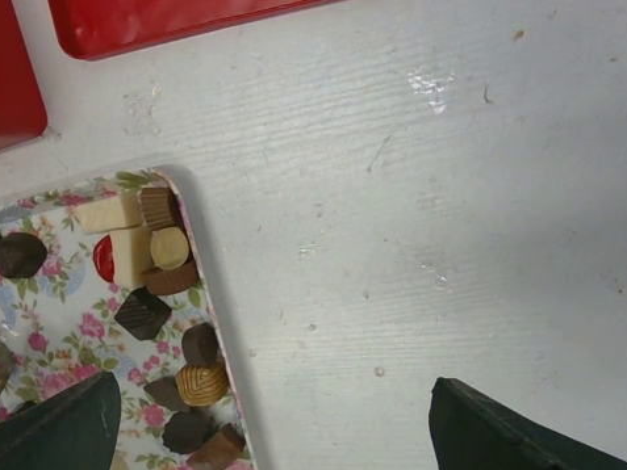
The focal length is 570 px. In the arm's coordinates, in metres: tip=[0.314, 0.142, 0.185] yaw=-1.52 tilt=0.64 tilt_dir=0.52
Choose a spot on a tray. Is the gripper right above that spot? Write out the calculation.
Tray: at (46, 314)
Where the gripper would land: (381, 252)
Offset right in the picture: about -0.225 m
Offset up in the picture: about -0.058 m
Picture right, in the arm's axes = (cos(yaw), sin(yaw)) = (cos(-1.52), sin(-1.52)) = (0.051, -0.999)
Picture up, in the arm's axes = (-sin(yaw), cos(yaw)) = (0.999, 0.051)
Move = offset right * picture right + offset up * picture up = -0.225 * (0.051, -0.999) + (-0.058) * (0.999, 0.051) = (-0.069, 0.222) m
Goal = tip + move = (0.314, 0.142) + (-0.069, 0.222) = (0.245, 0.364) m
Distance to move = sqrt((-0.069)^2 + 0.222^2) = 0.232 m
Lined up (within 0.02 m)? 0.232 >= 0.02, so no
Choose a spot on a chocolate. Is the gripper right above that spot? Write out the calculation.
Chocolate: at (143, 311)
Where the gripper would land: (381, 252)
Offset right in the picture: about -0.139 m
Offset up in the picture: about -0.043 m
Picture right, in the arm's axes = (cos(yaw), sin(yaw)) = (cos(-1.52), sin(-1.52)) = (0.051, -0.999)
Picture up, in the arm's axes = (-sin(yaw), cos(yaw)) = (0.999, 0.051)
Move = offset right * picture right + offset up * picture up = -0.139 * (0.051, -0.999) + (-0.043) * (0.999, 0.051) = (-0.050, 0.137) m
Goal = tip + move = (0.314, 0.142) + (-0.050, 0.137) = (0.264, 0.279) m
Distance to move = sqrt((-0.050)^2 + 0.137^2) = 0.146 m
Lined up (within 0.02 m)? 0.146 >= 0.02, so no
